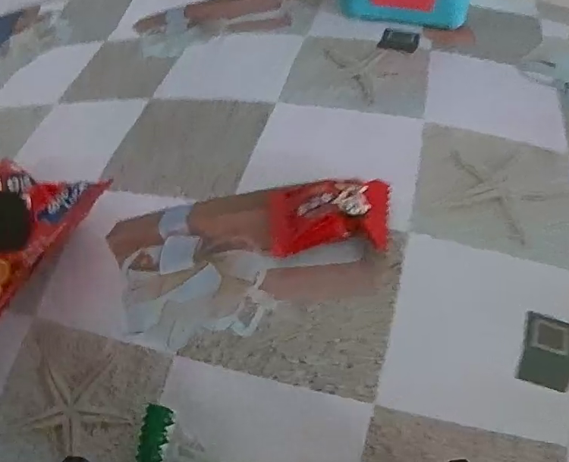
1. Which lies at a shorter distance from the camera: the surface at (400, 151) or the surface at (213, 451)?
the surface at (213, 451)
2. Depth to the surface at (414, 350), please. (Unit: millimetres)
141 mm
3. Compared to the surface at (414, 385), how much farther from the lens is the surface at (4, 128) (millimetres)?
110 mm
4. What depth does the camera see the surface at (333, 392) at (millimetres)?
136 mm
